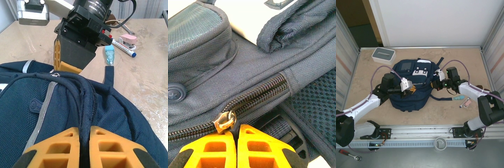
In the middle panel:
To aim directly at the brass slider at pixel x=224, y=121, the end effector must shift, in its own camera frame, up.
In the plane at right angles to the fingers, the tool must move to align with the zipper at pixel x=262, y=92 by 0.015 meters right and 0.027 meters up.
The left/right displacement of the brass slider at pixel x=224, y=121 relative to the tool tip is 0.009 meters left.
